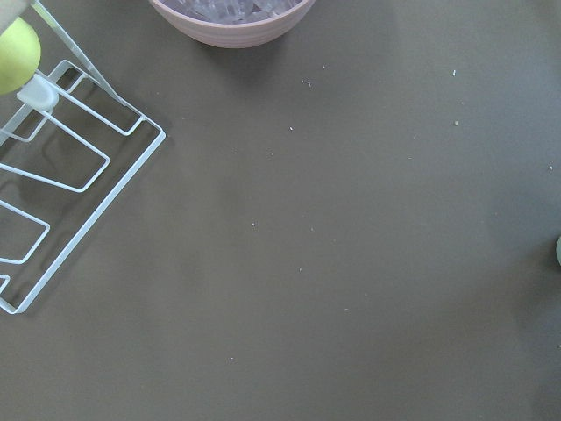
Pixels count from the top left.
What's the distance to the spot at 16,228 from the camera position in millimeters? 395 mm.
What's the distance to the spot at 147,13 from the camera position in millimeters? 436 mm.
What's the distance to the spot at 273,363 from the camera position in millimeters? 391 mm.
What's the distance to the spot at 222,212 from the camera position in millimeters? 410 mm.
